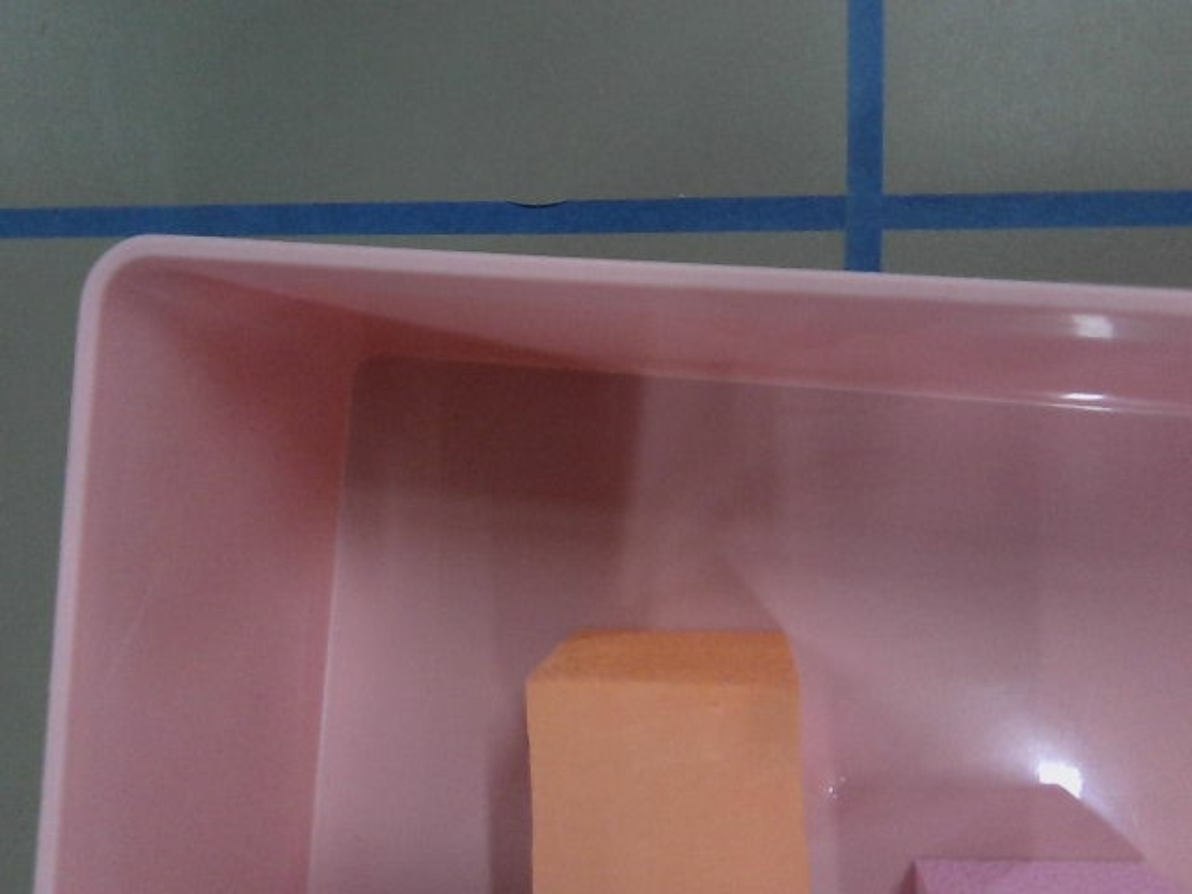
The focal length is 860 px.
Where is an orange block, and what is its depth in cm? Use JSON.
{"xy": [663, 734], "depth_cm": 18.6}
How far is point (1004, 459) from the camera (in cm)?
23.3
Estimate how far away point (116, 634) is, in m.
0.181
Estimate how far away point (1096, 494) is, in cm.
22.9
